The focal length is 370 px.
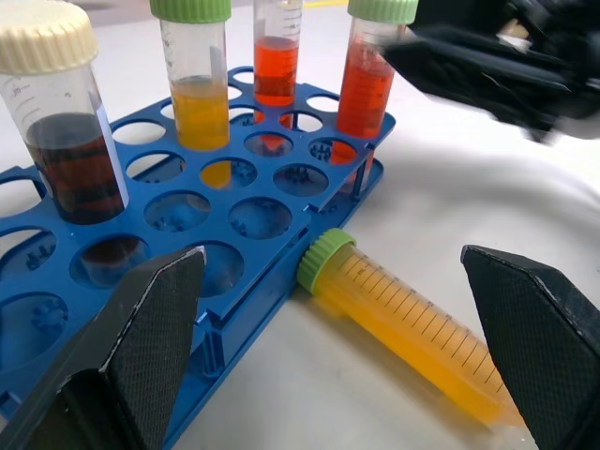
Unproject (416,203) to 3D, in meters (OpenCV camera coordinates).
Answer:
(0.080, -0.015, 0.255)

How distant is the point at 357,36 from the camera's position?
19.5cm

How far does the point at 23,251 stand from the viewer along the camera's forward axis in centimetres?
19.1

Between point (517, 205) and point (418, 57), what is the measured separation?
0.16 meters

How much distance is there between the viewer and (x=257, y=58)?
0.23 m

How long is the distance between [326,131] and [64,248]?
5.98 inches

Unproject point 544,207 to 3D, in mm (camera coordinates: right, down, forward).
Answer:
(176, -13, 264)

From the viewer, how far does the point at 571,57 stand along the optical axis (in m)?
0.16

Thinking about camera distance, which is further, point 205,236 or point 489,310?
point 205,236

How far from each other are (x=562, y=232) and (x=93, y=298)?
0.905ft

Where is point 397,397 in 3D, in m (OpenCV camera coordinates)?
(0.042, 0.073, 0.157)

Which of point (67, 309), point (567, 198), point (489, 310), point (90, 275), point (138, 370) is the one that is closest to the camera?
point (138, 370)

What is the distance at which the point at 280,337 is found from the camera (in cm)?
17.4

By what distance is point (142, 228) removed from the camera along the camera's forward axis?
0.15 meters

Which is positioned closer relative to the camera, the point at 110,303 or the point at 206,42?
the point at 110,303

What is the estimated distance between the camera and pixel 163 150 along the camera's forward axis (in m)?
0.20

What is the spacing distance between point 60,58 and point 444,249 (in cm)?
20.7

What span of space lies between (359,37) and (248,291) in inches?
5.65

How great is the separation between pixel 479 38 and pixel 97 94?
15.5cm

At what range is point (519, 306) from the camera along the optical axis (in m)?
0.08

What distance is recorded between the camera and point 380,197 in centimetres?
25.7

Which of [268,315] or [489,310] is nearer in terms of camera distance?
[489,310]

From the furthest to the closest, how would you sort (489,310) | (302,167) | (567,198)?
(567,198) > (302,167) > (489,310)
